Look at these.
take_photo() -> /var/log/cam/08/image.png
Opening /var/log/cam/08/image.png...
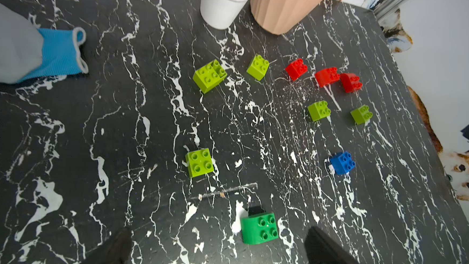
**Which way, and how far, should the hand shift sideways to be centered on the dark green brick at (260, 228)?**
Right: 2.2 inches

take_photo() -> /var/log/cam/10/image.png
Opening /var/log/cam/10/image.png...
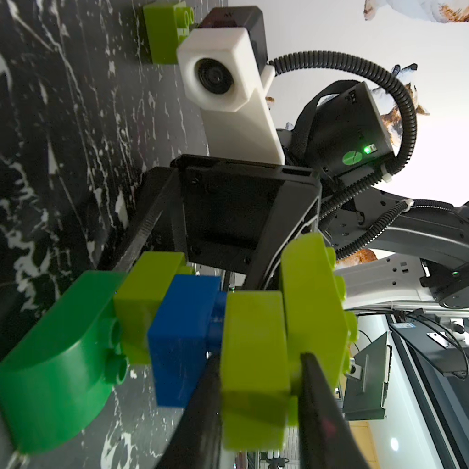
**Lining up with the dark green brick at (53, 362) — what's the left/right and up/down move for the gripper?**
Left: 2.4 inches, up: 0.3 inches

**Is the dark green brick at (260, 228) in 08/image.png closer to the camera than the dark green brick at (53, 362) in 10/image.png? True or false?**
False

